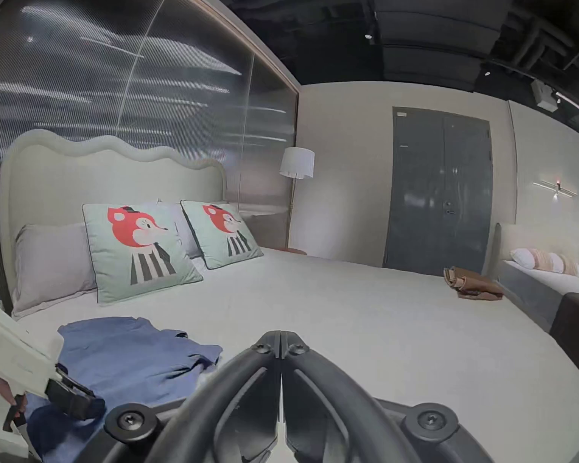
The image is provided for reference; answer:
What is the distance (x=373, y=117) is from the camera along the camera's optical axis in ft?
8.412

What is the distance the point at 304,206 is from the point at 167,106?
2.228 meters

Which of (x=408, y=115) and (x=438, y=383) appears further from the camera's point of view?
(x=408, y=115)

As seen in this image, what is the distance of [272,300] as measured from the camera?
2.293 ft

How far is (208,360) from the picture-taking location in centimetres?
34.0

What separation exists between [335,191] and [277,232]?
95.5cm

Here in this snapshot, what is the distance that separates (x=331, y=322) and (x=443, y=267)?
103.57 inches

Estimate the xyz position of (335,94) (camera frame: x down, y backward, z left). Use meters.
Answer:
(-2.037, -2.746, -0.678)

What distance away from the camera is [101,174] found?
2.549ft

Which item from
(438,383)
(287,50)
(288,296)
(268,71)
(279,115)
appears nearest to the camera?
(438,383)

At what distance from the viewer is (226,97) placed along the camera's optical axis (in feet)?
5.358

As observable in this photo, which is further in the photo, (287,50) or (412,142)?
(287,50)

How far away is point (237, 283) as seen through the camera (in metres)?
0.817

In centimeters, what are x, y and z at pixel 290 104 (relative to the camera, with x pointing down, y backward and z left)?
(-183.2, -278.2, -1.4)

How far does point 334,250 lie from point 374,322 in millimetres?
2374

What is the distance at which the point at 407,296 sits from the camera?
0.775m

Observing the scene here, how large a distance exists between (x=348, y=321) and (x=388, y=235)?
2358mm

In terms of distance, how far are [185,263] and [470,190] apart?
10.310 feet

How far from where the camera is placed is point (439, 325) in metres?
0.529

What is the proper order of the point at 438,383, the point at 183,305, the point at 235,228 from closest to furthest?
1. the point at 438,383
2. the point at 183,305
3. the point at 235,228

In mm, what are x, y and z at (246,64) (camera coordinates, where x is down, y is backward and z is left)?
(-1748, -1787, 433)

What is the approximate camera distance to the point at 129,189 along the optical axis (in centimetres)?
93.7

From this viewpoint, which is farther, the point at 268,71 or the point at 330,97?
the point at 330,97
